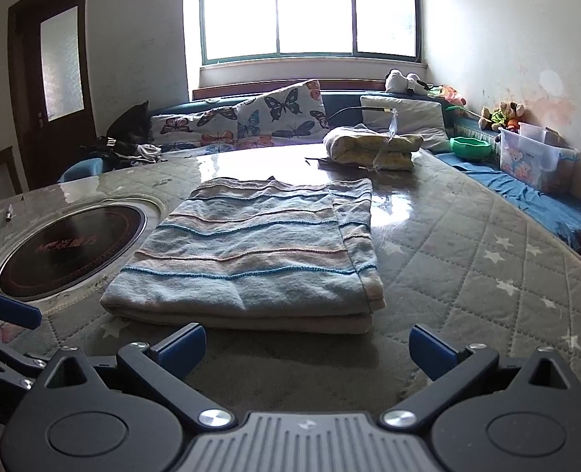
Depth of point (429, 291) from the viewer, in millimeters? about 220 mm
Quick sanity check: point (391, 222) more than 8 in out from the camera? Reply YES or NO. YES
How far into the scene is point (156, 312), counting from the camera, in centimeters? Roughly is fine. about 20 cm
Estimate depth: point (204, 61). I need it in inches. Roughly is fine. about 97 in
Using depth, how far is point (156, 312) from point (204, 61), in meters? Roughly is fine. about 2.86 m
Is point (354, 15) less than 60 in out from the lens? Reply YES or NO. NO
